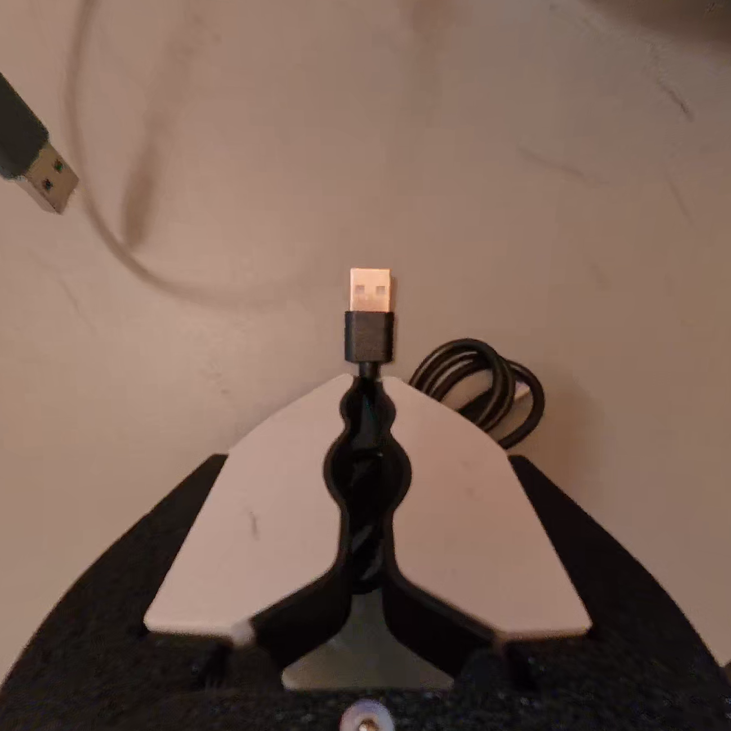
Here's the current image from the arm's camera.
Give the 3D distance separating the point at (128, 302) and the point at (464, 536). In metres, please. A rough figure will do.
From the point at (128, 302) to the point at (464, 536) it is 0.12 m.

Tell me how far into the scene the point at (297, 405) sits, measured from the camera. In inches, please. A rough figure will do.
The camera sees the point at (297, 405) at a depth of 4 in.

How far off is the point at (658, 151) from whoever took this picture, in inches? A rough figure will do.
Measured from the camera, the point at (658, 151) is 6 in away.

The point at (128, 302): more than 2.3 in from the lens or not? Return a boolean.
true

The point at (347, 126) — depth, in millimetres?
The point at (347, 126) appears at a camera distance of 148 mm.

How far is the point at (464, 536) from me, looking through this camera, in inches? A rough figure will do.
Measured from the camera, the point at (464, 536) is 3 in away.

